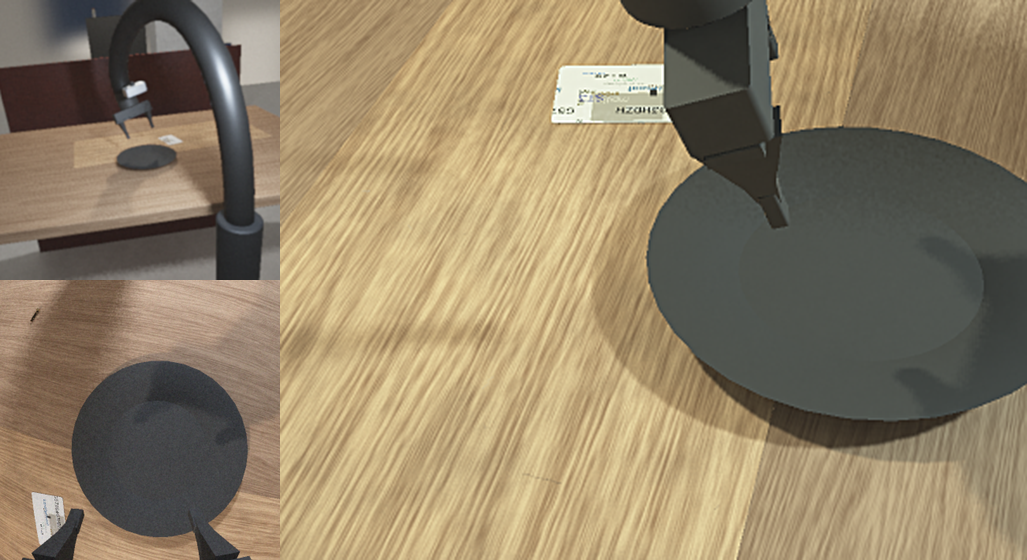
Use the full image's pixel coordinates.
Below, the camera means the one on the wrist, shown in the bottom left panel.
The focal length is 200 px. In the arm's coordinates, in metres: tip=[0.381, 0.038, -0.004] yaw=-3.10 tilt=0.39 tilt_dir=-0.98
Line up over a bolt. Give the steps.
Bolt: pixel (35, 314)
Going straight down, the gripper lands at: (150, 488)
Error right in the picture ≈ -0.171 m
Error up in the picture ≈ 0.241 m
Picture right, in the arm's axes = (cos(yaw), sin(yaw)) = (cos(-3.10), sin(-3.10)) = (-0.999, -0.042)
Picture up, in the arm's axes = (-sin(yaw), cos(yaw)) = (0.042, -0.999)
Move = error right × picture right + error up × picture up = -0.171 × (-0.999, -0.042) + 0.241 × (0.042, -0.999) = (0.181, -0.234) m
New position = tip + move = (0.381, 0.038) + (0.181, -0.234) = (0.562, -0.196) m
Distance to move = √(0.181² + (-0.234)²) = 0.296 m
Already lined up (within 0.02 m)? 0.296 ≥ 0.02, so no
